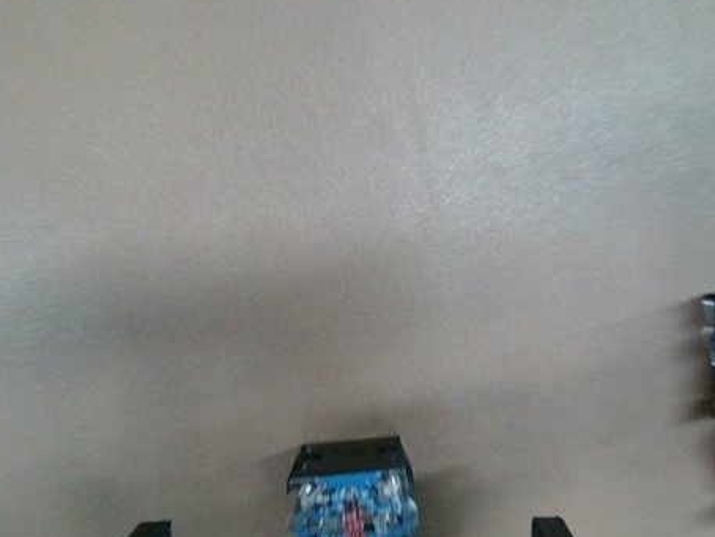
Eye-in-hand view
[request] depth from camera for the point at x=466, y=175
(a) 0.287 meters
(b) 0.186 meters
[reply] (b)
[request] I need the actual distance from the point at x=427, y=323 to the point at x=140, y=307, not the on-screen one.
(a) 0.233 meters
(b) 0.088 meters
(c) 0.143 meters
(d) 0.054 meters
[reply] (b)
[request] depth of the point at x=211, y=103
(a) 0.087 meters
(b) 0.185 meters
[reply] (b)
